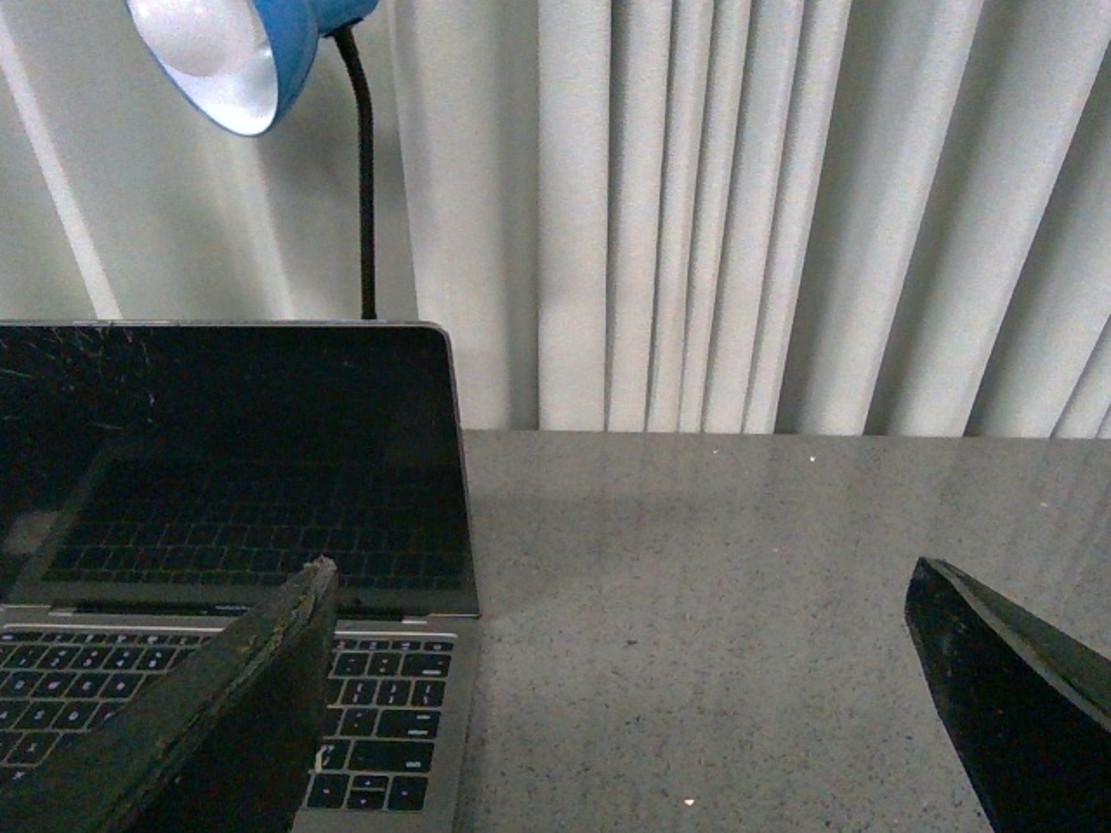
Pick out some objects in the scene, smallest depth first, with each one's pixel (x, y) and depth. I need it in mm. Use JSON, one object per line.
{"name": "silver laptop", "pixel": [377, 787], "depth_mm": 334}
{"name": "blue lamp", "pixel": [243, 65], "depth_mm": 361}
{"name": "white curtain", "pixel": [721, 216], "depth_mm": 519}

